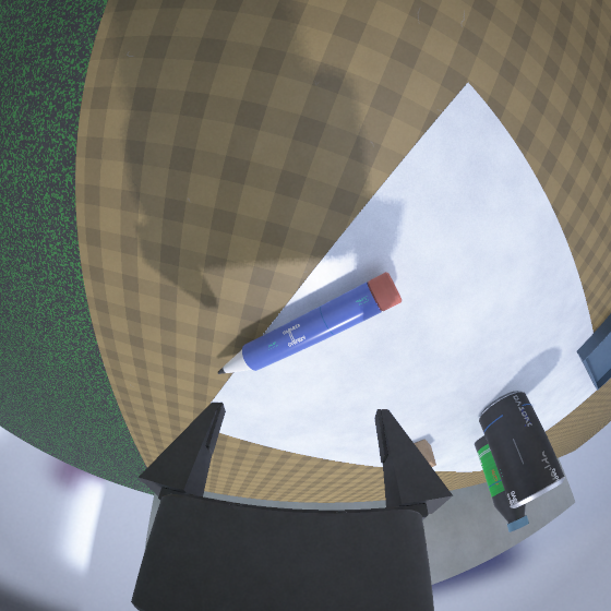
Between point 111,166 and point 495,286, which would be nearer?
point 111,166

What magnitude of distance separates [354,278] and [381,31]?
0.406 feet

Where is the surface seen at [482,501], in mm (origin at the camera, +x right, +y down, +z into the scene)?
(599, 662, 635)

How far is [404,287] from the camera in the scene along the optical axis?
0.492 feet

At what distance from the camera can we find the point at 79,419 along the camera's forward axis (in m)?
1.58

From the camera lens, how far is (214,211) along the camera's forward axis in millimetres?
120

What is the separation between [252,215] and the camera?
12.3 cm

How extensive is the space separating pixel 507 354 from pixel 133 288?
0.951 feet

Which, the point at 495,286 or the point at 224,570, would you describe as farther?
the point at 495,286

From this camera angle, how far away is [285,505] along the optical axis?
20.92 inches

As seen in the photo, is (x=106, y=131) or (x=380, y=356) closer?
(x=106, y=131)

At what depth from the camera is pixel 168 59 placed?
7.4cm

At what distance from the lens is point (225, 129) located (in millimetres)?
97

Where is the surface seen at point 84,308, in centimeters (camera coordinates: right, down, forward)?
(-93.6, 1.2, 91.5)

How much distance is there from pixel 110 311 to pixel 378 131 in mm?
187

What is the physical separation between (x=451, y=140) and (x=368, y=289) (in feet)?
0.28

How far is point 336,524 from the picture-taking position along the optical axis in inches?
2.48
